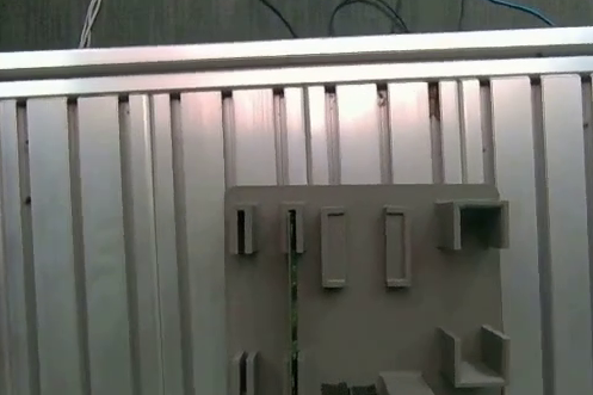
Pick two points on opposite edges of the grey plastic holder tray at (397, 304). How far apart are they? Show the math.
Actual size ≈ 20.4 cm
Edge pixels: (228, 314), (500, 311)
Apparent size = √((500 − 228)² + (314 − 311)²) = 272 px
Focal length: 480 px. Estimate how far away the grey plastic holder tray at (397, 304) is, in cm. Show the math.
Depth = focal length × actual size ÷ apparent size = 480 × 20.4 ÷ 272 = 36.0 cm
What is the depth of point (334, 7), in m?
1.19
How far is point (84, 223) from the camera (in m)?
0.36
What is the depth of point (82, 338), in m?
0.36
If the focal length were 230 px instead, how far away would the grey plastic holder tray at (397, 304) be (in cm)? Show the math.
Depth = focal length × actual size ÷ apparent size = 230 × 20.4 ÷ 272 = 17.2 cm
